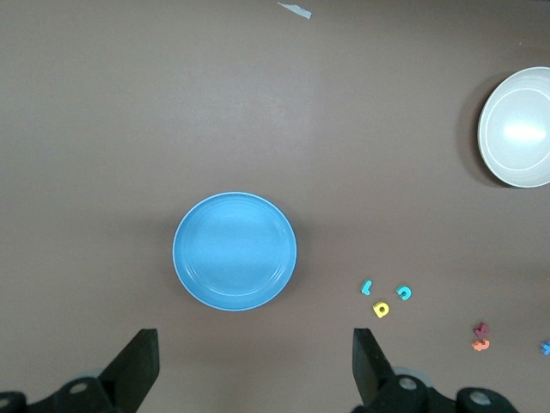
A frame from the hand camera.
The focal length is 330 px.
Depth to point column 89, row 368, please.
57.0 cm

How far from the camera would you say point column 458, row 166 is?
57.6 cm

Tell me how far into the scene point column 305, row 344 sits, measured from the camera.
60.3 cm

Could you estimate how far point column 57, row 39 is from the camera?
48.4 cm

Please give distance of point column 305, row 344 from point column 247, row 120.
40.4 cm

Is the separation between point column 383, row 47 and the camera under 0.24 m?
nope

